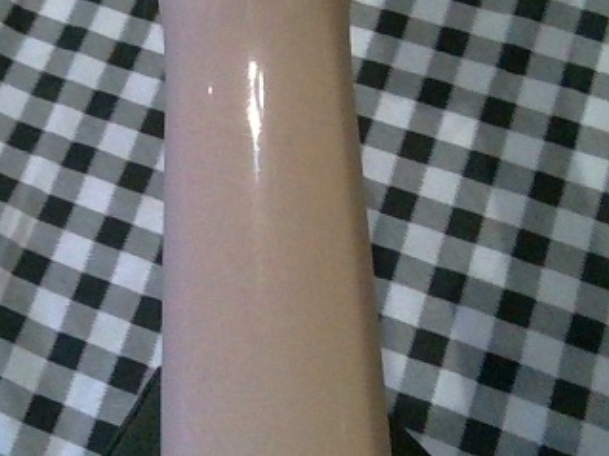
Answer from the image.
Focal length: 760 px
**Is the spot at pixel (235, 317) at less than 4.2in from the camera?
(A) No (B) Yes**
B

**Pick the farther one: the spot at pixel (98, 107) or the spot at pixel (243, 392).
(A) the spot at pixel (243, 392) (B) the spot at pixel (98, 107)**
B

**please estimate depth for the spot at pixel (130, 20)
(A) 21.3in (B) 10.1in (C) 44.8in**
B

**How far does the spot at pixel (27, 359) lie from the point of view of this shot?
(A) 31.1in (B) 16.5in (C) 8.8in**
C

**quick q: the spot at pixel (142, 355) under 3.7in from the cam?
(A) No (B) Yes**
A

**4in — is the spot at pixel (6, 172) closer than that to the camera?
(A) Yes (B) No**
B

